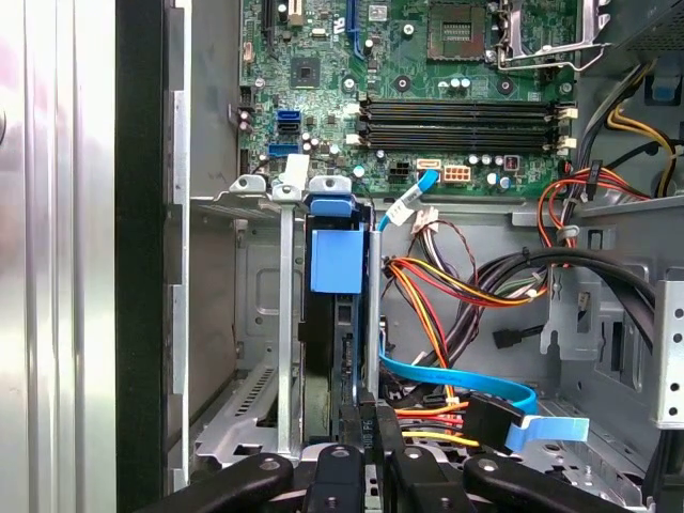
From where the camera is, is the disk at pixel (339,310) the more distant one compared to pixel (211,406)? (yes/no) No
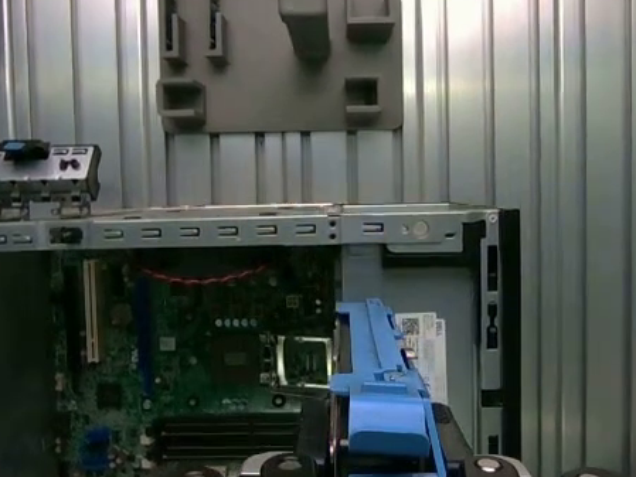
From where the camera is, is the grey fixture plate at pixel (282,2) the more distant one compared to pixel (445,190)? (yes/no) No
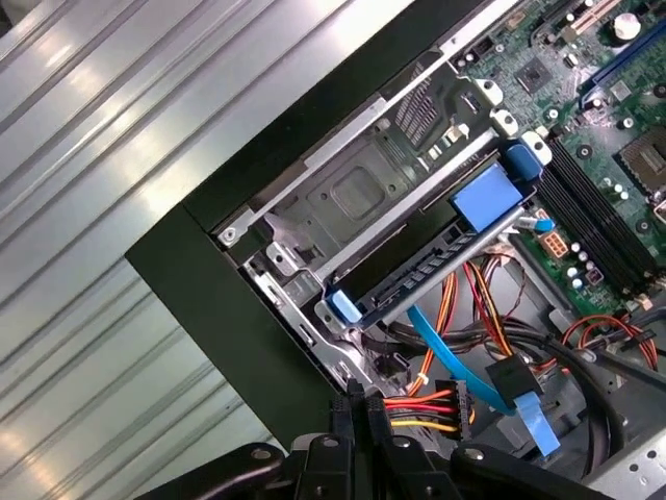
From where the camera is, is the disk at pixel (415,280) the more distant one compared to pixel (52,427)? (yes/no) No
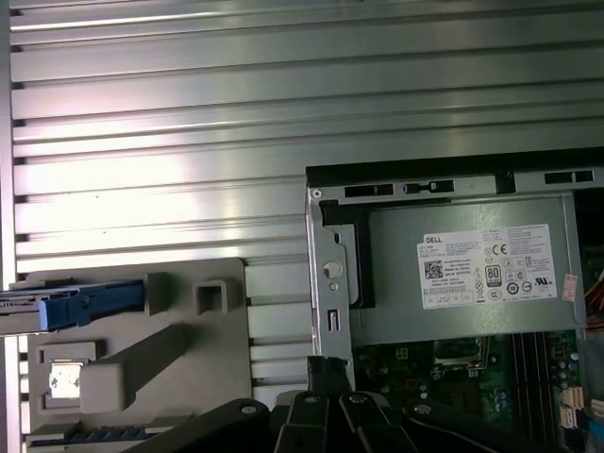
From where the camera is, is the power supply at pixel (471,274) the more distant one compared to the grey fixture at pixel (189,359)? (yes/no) No
